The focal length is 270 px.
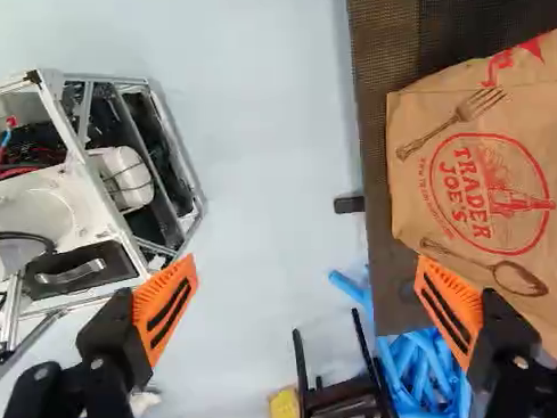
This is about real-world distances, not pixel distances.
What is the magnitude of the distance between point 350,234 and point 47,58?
137.9 centimetres

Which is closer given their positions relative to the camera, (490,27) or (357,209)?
(490,27)

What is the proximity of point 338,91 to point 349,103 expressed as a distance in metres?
0.062

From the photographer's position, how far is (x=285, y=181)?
121.0 centimetres

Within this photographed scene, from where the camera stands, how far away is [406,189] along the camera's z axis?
0.486m

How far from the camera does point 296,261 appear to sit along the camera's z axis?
1.377 meters

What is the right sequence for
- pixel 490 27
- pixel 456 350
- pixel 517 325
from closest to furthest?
pixel 517 325, pixel 456 350, pixel 490 27

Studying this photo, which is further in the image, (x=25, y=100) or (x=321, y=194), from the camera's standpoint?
(x=321, y=194)

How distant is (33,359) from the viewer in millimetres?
1666

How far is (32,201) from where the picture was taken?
1.948 feet

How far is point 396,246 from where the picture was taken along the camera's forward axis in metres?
0.589

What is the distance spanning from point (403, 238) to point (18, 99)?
876 millimetres

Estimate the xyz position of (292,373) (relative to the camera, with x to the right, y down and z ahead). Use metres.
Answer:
(0.089, 1.019, 1.702)

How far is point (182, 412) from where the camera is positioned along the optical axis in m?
1.846

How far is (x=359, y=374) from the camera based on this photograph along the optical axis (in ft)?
5.614

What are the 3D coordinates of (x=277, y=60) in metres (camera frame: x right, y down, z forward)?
(-0.002, -0.557, 1.017)

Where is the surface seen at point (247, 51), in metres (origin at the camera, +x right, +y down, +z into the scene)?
(-0.111, -0.580, 1.007)

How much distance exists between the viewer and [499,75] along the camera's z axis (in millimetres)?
256

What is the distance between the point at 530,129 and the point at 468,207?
151mm

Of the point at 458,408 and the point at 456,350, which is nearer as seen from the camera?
the point at 456,350

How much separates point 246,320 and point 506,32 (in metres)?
1.544

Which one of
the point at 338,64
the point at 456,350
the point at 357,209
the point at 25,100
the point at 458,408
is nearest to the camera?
the point at 456,350

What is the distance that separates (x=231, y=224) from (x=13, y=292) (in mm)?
742
